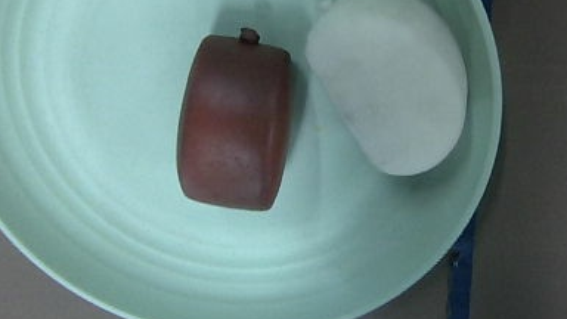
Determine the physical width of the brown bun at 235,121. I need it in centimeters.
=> 3.7 cm wide.
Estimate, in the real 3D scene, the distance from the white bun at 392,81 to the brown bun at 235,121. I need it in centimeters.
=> Best guess: 5.3 cm.
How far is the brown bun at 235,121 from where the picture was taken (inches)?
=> Around 8.9 in.
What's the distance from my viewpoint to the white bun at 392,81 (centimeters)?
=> I'd estimate 22.0 cm.
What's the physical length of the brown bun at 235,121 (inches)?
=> Best guess, 2.4 in.
